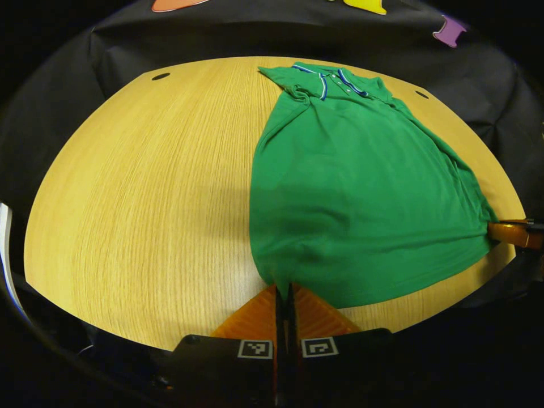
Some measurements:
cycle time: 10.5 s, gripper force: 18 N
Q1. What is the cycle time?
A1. The cycle time is 10.5 seconds.

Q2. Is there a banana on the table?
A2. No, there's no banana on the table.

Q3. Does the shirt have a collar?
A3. Yes, the shirt has a collar.

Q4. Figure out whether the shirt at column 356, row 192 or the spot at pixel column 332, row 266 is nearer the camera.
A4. the spot at pixel column 332, row 266

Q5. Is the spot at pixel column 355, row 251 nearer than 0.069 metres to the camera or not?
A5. no

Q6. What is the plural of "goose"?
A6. The plural of "goose" is "geese".

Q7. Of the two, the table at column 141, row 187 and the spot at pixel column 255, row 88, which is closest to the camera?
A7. the table at column 141, row 187

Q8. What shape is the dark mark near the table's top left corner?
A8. It's an oval.

